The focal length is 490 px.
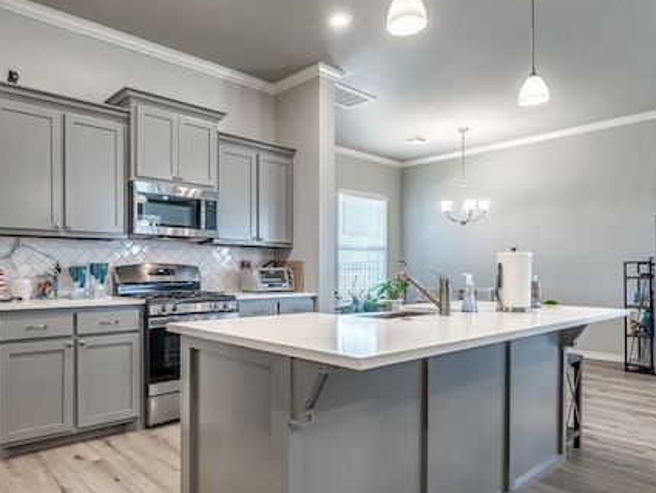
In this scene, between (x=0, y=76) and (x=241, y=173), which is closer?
(x=0, y=76)

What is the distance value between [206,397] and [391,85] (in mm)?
4184

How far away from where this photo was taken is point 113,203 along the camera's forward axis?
3.66 metres

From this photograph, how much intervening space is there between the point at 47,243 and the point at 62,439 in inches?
56.0

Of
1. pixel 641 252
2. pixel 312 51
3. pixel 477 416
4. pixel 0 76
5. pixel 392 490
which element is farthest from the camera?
pixel 641 252

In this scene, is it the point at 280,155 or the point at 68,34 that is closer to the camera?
the point at 68,34

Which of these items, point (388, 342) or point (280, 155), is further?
point (280, 155)

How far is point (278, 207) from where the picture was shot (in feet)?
16.0

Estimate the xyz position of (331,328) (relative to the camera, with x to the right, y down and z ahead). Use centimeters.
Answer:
(1, 31, 182)

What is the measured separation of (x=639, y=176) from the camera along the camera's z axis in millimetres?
6161

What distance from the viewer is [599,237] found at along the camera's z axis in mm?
6428

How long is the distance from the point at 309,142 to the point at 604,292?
4.22 m

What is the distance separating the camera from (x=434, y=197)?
8.08 m

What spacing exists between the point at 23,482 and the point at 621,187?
671 cm

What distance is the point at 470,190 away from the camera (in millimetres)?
7686

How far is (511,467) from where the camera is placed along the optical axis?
247 centimetres

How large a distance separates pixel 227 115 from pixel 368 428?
383cm

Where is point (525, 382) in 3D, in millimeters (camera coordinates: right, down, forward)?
(1031, 719, 2632)

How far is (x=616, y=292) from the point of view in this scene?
6268mm

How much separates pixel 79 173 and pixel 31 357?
1.36 m

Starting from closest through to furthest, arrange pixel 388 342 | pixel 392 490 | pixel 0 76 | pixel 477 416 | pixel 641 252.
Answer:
1. pixel 388 342
2. pixel 392 490
3. pixel 477 416
4. pixel 0 76
5. pixel 641 252

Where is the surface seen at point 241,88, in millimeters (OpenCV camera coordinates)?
(-874, -1559, 4953)

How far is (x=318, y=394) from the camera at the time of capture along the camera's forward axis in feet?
4.66
